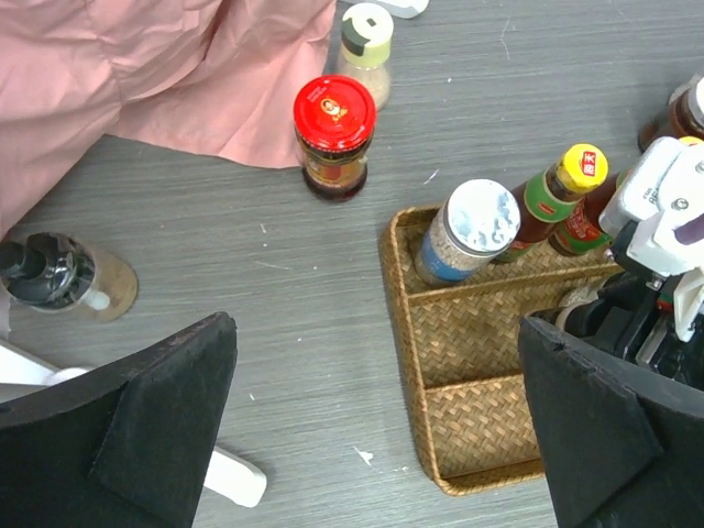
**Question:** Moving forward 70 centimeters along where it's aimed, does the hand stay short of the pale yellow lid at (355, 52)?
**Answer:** no

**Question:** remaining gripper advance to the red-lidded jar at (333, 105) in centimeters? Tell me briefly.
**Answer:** Roughly 25.8 centimeters.

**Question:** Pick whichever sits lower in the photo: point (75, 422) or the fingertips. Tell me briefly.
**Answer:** In the photo, point (75, 422) appears lower than the fingertips.

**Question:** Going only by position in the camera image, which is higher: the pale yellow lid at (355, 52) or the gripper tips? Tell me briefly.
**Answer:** The pale yellow lid at (355, 52) is higher in the camera image.

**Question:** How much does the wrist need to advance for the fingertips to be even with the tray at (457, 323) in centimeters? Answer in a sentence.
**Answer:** That'd be 18.4 centimeters.

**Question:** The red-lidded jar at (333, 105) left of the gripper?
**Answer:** yes

